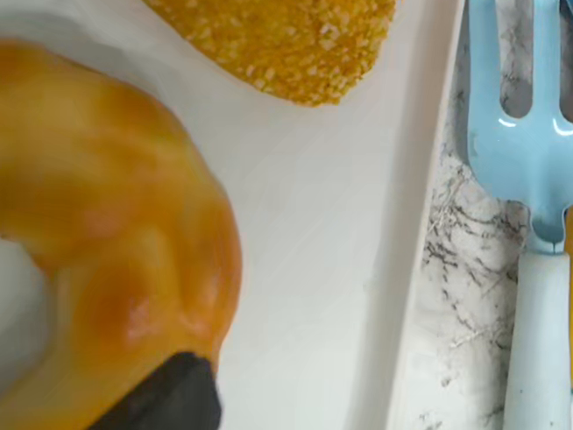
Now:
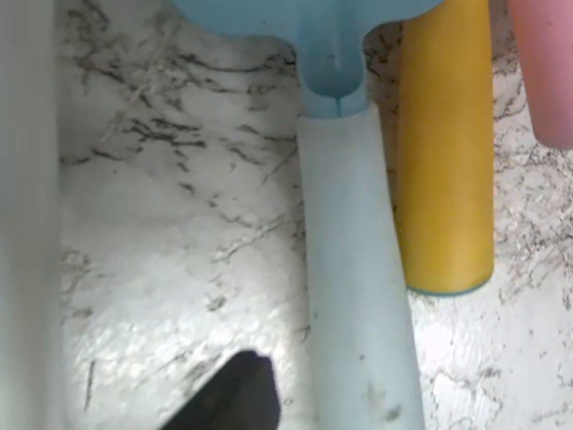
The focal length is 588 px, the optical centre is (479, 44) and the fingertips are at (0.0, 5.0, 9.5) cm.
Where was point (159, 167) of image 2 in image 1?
[434, 276]
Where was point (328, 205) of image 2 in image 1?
[539, 311]
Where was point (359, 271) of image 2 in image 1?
[554, 358]
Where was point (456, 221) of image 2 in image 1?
out of view
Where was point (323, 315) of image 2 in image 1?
[527, 391]
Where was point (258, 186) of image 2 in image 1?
[478, 300]
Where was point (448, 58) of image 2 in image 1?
out of view
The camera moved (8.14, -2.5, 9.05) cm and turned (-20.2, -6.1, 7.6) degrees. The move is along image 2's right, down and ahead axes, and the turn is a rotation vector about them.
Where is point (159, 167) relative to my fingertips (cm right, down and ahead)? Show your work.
Match in image 1: (434, 276)
Lens distortion: small
Corrected for the turn = (434, 276) rotated by (20.2, 6.1, -7.6) degrees = (514, 58)
Parallax in x = 514 - 159 = 355 px
Pixels from centre = 514 - 479 = 35 px
Depth = (focal length * move right - pixels from centre * move ahead) / parallax = (588 * 8.14 - 35 * 9.05) / 355 = (4786.32 - 316.75) / 355 = 4469.57 / 355 = 12.6 cm
Right of the camera = (x - centre x) * depth / focal length = (159 - 479) * 12.6 / 588 = -6.9 cm
Down from the camera = (y - centre y) * depth / focal length = (167 - 44) * 12.6 / 588 = 2.6 cm
Offset = (right, down, depth) - fingertips = (-6.9, 2.6, 12.6) - (0.0, 5.0, 9.5) = (-6.9, -2.4, 3.1) cm
Between the fingers? no
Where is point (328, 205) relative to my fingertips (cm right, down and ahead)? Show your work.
Match in image 1: (539, 311)
Lens distortion: small
Corrected for the turn = (539, 311) rotated by (20.2, 6.1, -7.6) degrees = (615, 77)
Parallax in x = 615 - 328 = 287 px
Pixels from centre = 615 - 479 = 136 px
Depth = (focal length * move right - pixels from centre * move ahead) / parallax = (588 * 8.14 - 136 * 9.05) / 287 = (4786.32 - 1230.8) / 287 = 3555.52 / 287 = 12.4 cm
Right of the camera: about -3.2 cm
Down from the camera: about 3.2 cm
Offset = (right, down, depth) - fingertips = (-3.2, 3.2, 12.4) - (0.0, 5.0, 9.5) = (-3.2, -1.8, 2.9) cm
Between the fingers? no
